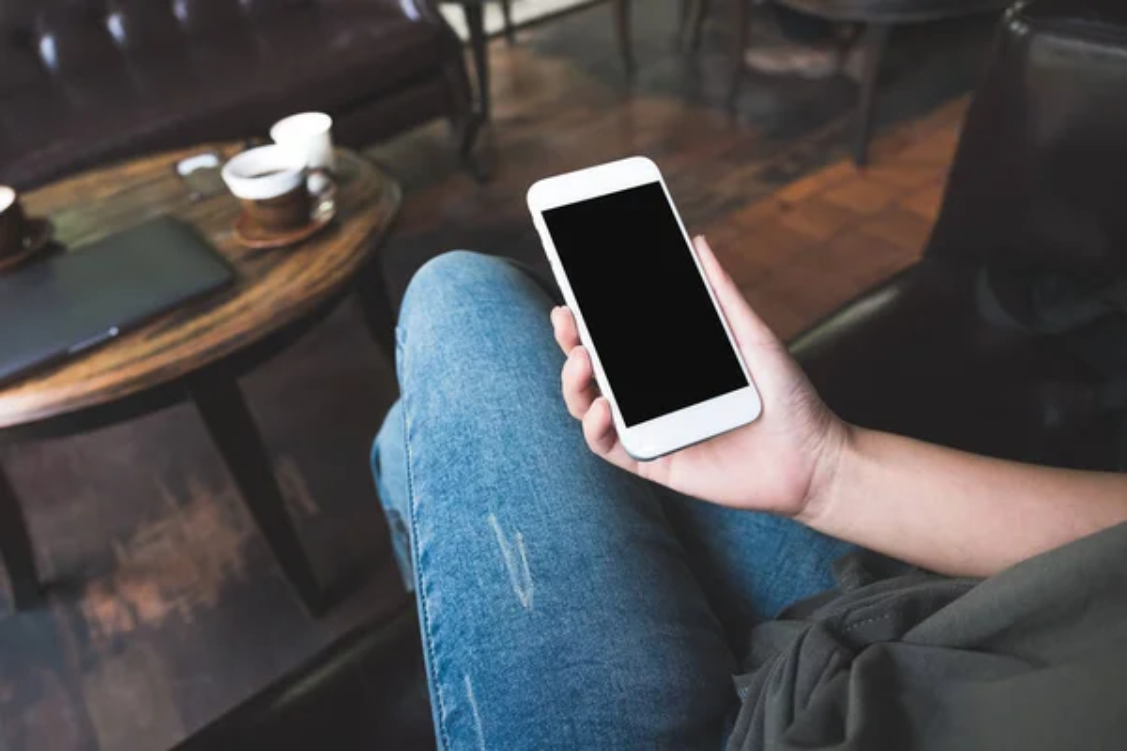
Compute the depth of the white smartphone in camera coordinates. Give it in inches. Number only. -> 19.3
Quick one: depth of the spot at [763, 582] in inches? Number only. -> 20.9
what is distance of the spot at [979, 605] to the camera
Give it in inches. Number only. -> 13.8
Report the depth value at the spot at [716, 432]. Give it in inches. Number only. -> 18.7
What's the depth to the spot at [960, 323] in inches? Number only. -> 24.1
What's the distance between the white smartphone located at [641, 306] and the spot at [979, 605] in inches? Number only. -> 8.4
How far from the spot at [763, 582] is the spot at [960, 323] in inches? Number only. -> 8.6
